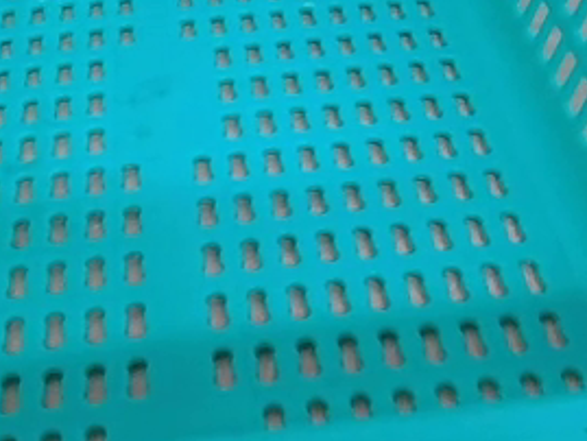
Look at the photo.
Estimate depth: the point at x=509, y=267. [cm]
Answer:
20.0 centimetres.
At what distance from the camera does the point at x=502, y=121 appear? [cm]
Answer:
23.3 centimetres.
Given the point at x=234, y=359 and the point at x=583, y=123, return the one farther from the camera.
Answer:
The point at x=583, y=123.
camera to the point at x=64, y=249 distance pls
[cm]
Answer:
20.5 centimetres.
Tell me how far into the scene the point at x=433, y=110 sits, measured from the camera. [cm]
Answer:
24.0 centimetres.
